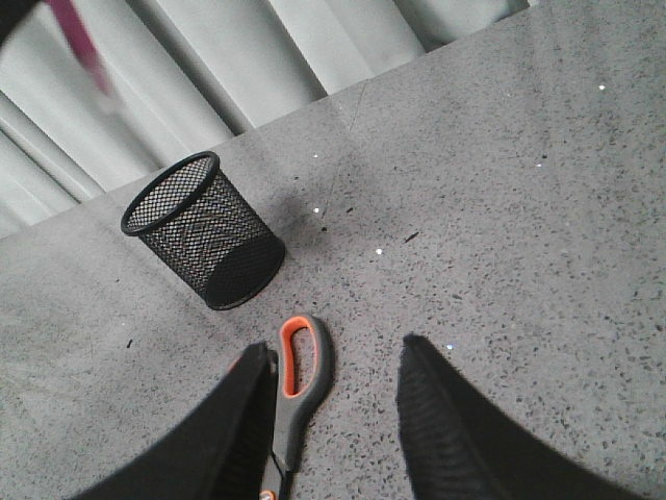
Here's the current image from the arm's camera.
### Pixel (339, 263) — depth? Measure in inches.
14.8 in or so.

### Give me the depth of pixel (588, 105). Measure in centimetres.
Close to 35.5 cm.

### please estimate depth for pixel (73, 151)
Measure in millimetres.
About 774 mm from the camera.

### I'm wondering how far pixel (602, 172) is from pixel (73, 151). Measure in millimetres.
Somewhere around 732 mm.

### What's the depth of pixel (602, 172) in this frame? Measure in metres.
Estimated at 0.305 m.

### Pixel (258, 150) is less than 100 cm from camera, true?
yes

